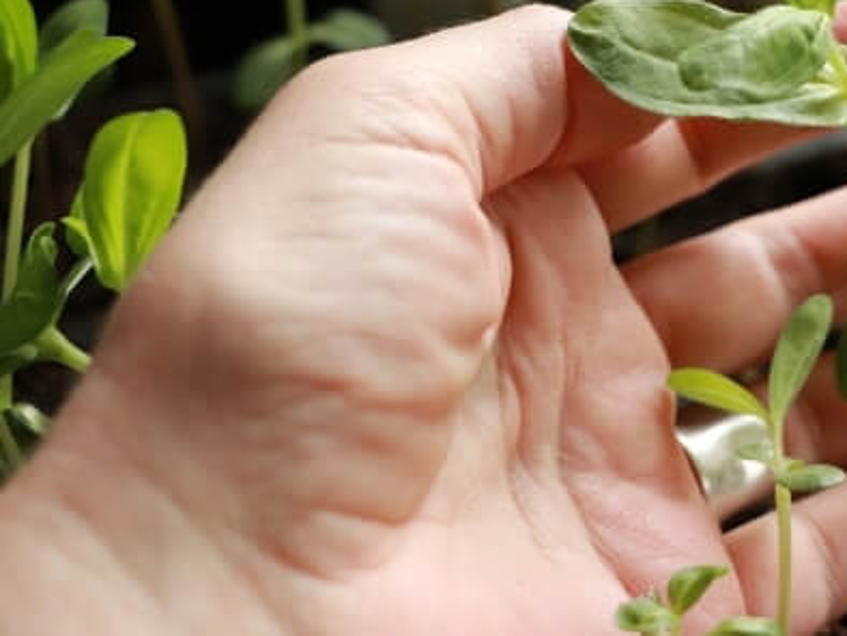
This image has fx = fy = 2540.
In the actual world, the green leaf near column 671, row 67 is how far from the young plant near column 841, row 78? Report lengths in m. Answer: 0.03 m
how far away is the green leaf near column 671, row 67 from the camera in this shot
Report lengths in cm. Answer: 39 cm
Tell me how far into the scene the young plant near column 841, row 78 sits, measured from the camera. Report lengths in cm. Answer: 39 cm
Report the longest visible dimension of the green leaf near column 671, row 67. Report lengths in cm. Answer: 4 cm
